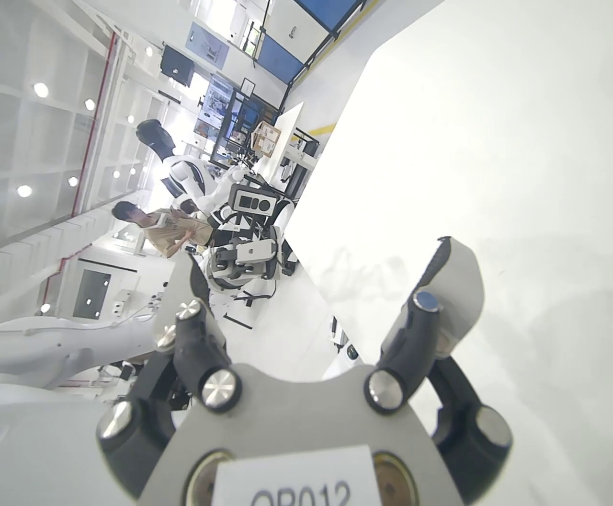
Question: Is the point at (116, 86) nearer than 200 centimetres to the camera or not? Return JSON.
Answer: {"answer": false}

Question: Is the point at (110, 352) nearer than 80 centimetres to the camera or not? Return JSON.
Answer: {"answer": true}

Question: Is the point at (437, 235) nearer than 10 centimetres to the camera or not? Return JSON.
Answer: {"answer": false}

